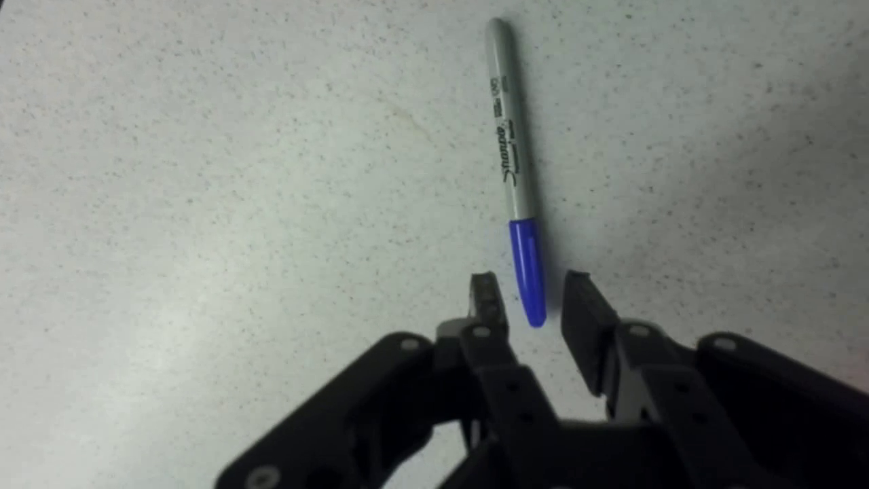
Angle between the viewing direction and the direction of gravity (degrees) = 18
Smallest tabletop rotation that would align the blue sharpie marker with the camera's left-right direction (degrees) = 80
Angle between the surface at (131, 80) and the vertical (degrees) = 90
